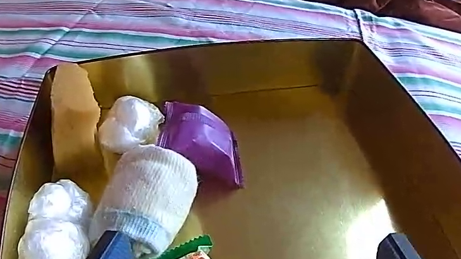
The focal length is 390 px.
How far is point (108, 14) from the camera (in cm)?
46.3
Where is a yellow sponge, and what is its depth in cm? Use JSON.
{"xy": [72, 119], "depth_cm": 24.1}
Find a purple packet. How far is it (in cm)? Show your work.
Pixel: (202, 141)
Edges: (163, 109), (243, 175)
Size in the image = sqrt((243 - 163)^2 + (175 - 109)^2) = 104 px
Physical size ≈ 7.6 cm
Depth = focal length * physical size / size in the image = 390 * 7.6 / 104 = 28.5 cm
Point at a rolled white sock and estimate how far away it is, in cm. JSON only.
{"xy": [154, 194], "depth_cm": 20.7}
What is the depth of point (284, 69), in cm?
34.1
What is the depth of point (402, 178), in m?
0.287
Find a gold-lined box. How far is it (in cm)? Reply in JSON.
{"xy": [319, 194], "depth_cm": 27.2}
